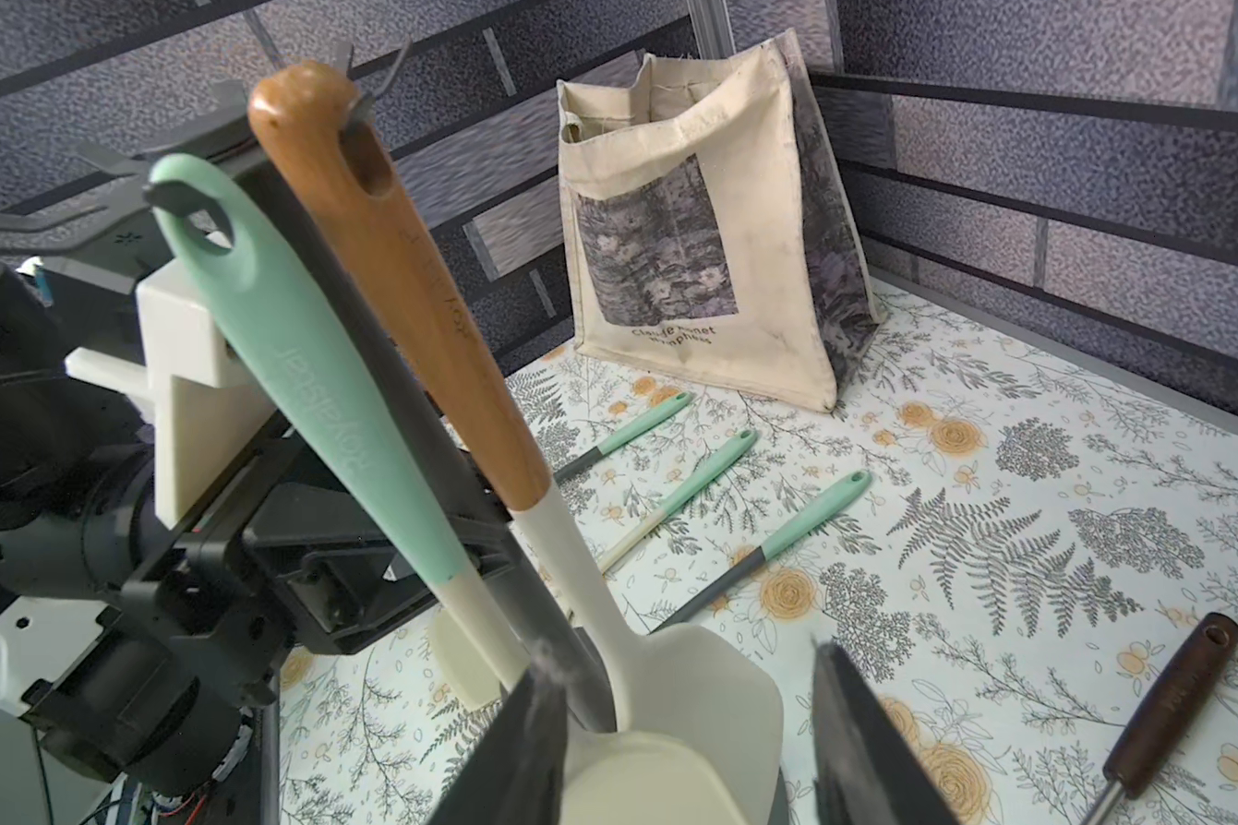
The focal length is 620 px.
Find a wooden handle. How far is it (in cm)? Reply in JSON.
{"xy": [335, 166], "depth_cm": 13.3}
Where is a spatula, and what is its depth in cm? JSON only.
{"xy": [692, 693], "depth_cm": 28.3}
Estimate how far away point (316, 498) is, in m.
0.200
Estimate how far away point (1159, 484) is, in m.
0.451
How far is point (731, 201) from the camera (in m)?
0.571
